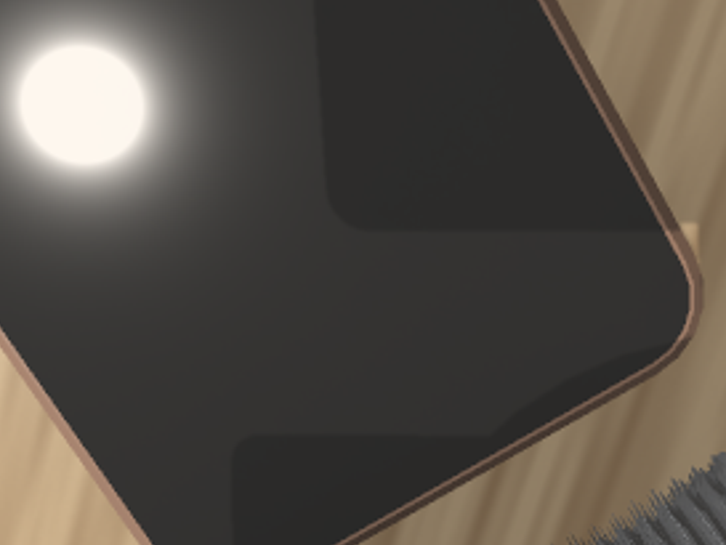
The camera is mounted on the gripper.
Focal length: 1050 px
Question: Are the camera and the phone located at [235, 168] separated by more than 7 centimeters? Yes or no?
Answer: yes

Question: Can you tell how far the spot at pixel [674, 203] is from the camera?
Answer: about 12.2 centimeters

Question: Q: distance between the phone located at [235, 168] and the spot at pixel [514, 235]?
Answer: about 3.1 centimeters

